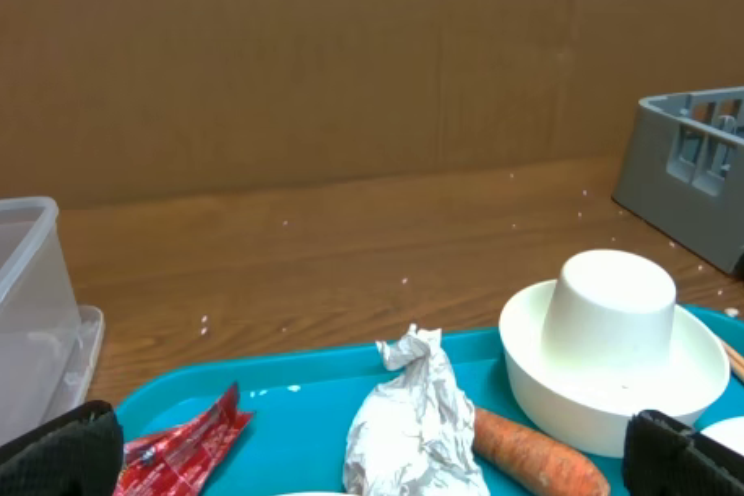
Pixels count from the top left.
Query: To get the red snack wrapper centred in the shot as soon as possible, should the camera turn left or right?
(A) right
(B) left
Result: B
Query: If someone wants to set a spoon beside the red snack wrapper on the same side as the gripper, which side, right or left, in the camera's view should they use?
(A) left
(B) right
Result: B
